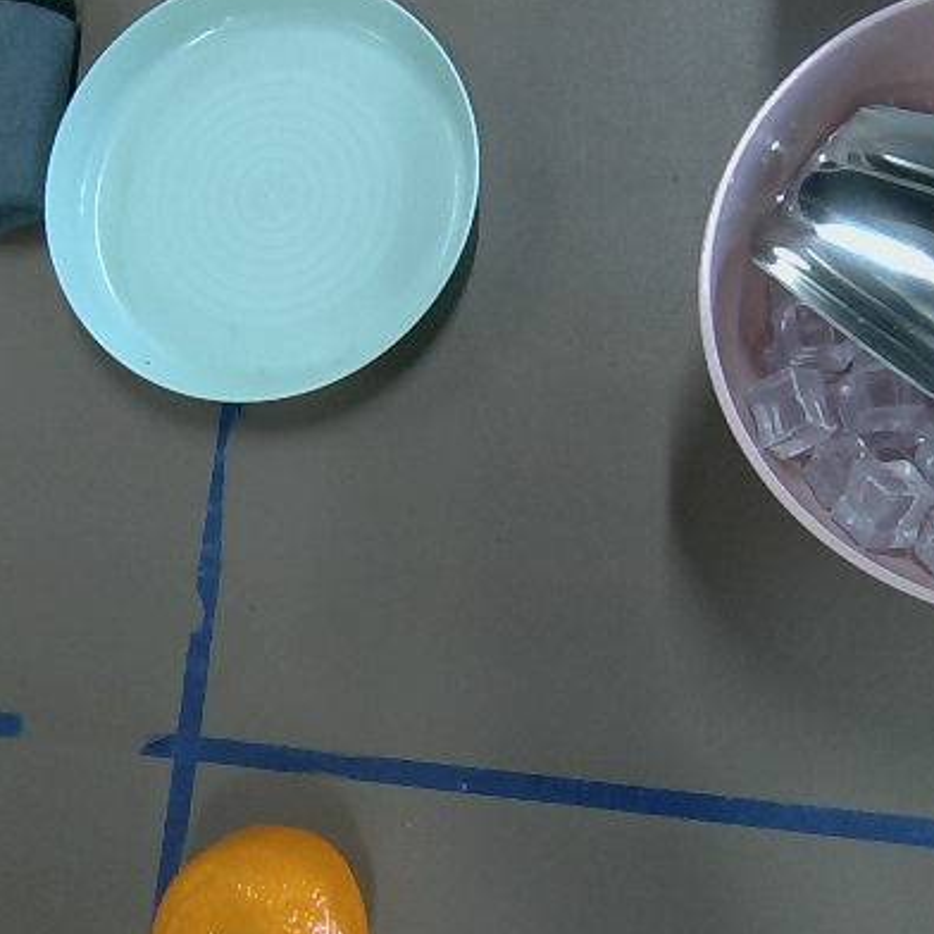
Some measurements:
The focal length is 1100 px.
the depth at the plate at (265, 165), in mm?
472 mm
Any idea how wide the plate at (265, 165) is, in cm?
18.8 cm
